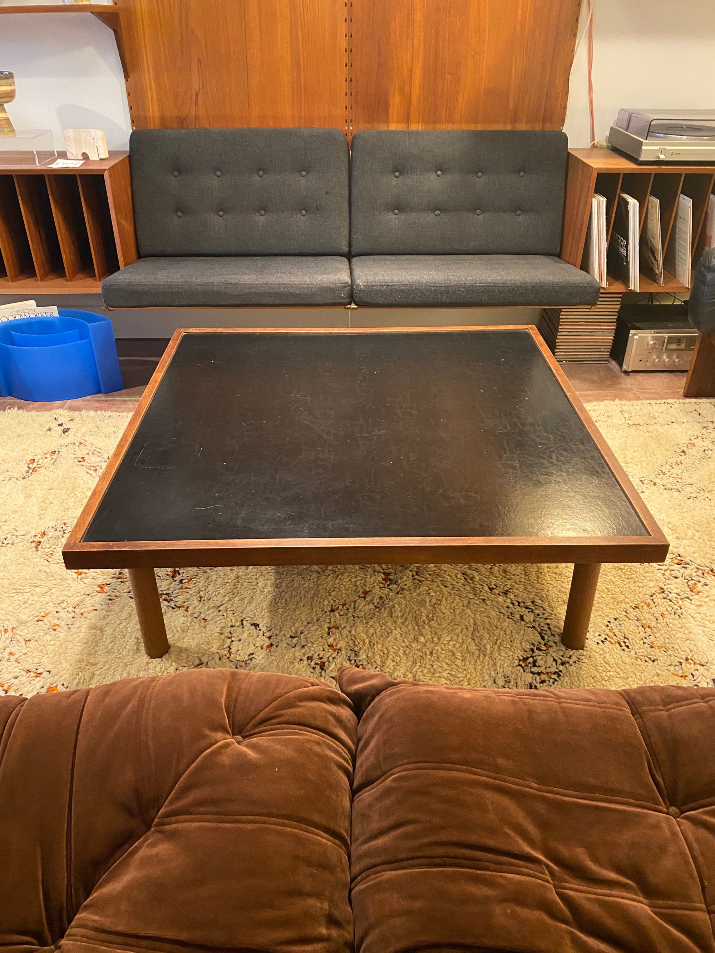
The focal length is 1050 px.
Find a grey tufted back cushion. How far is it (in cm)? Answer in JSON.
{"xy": [240, 192], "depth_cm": 330.8}
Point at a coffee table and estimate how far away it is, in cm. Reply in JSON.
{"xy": [359, 463], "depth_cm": 226.8}
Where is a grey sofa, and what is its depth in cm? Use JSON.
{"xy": [312, 220], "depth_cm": 333.5}
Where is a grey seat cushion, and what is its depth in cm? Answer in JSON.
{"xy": [228, 282], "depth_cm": 308.6}
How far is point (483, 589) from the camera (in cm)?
242.5
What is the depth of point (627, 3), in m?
3.217
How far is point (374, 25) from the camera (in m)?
3.212
